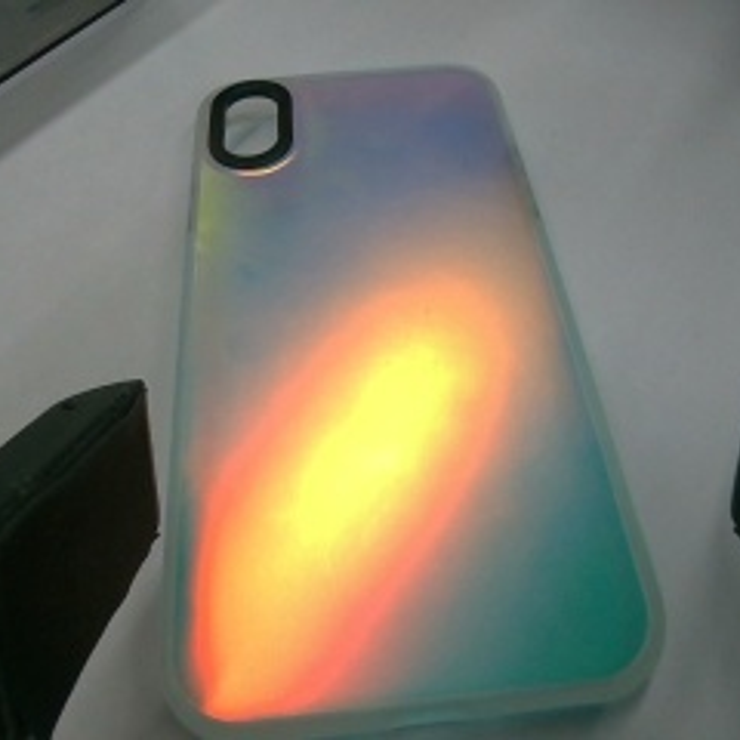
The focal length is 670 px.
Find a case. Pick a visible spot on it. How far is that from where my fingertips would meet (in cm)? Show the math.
Where the fingertips would meet: at (434, 408), depth ≈ 11.2 cm
Case: at (408, 568), depth ≈ 10.9 cm
Forward = object depth - fingertip depth = 10.9 - 11.2 = -0.3 cm
Right of the fingertips ≈ -0.4 cm
Down from the fingertips ≈ 2.6 cm
Total distance = √(forward² + right² + down²) = √((-0.3)² + (-0.4)² + 2.6²) = 2.6 cm
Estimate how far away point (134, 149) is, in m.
0.165
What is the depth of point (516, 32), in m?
0.192
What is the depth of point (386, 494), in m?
0.117
